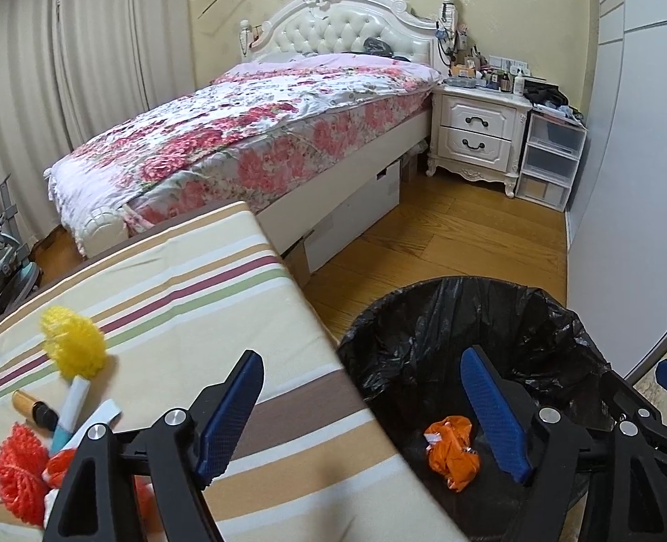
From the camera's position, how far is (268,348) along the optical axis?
19.1 cm

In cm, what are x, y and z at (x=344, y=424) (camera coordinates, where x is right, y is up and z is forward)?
(0.5, -8.2, 14.9)

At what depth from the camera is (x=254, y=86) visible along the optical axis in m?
1.329

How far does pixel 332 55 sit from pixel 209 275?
1.826 meters

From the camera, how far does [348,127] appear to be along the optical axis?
92.8 cm

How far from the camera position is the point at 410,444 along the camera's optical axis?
0.269 m

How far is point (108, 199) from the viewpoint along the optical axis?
44.5 cm

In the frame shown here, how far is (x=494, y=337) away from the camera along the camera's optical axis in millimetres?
299

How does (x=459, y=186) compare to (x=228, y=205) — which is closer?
(x=228, y=205)

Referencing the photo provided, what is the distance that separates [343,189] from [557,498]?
1.069 m

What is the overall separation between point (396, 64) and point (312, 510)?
1689 mm

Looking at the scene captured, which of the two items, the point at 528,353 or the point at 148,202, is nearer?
the point at 528,353

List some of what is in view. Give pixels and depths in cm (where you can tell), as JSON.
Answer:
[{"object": "yellow pompom brush", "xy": [74, 341]}, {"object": "striped beige cushion", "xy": [208, 299], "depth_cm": 23.0}, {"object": "black plastic bag", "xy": [457, 299], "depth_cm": 30.7}]

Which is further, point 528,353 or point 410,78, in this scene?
point 410,78

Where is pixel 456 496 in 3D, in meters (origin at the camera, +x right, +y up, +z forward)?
(0.104, -0.202, 0.202)

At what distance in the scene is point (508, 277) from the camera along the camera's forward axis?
103.9 cm

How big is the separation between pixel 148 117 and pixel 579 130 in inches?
83.41

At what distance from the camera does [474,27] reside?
1.270 metres
